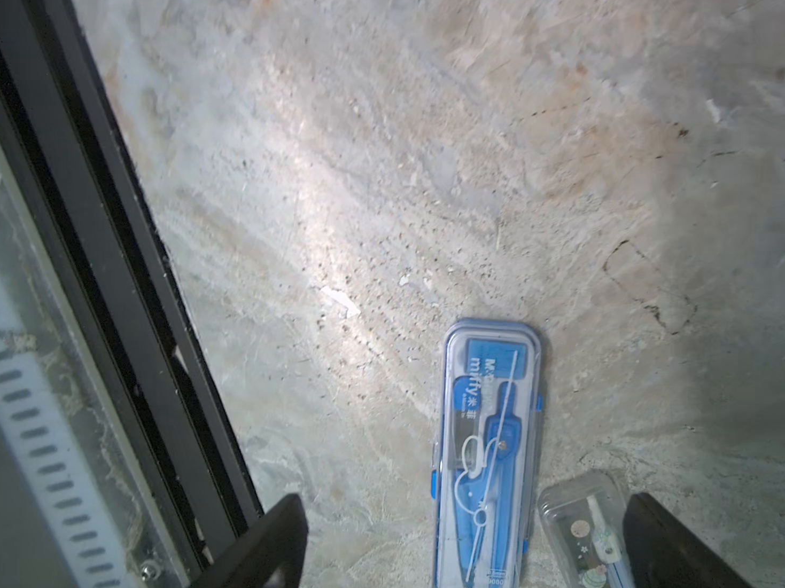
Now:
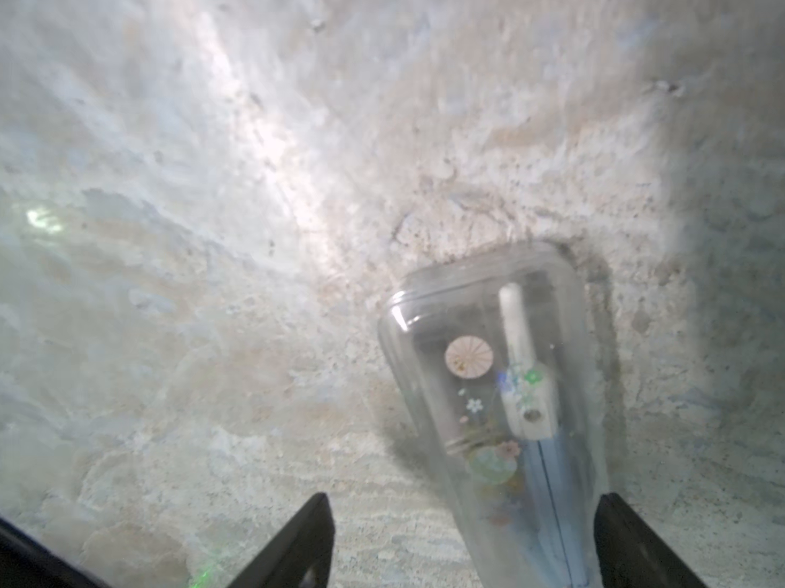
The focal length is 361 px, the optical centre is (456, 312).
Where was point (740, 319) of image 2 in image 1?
[718, 516]
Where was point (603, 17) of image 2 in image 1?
[669, 406]
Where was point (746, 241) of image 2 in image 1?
[719, 484]
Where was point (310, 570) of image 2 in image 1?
on the gripper
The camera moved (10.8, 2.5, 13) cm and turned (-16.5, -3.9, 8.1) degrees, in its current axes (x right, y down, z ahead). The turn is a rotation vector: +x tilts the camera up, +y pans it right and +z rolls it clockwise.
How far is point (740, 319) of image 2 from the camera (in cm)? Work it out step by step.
In image 1: (718, 516)
Lens distortion: small, but non-square pixels can throw off triangulation
Estimated depth ≈ 9.4 cm
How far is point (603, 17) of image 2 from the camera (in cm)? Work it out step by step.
In image 1: (669, 406)
Lens distortion: small, but non-square pixels can throw off triangulation
Estimated depth ≈ 6.7 cm
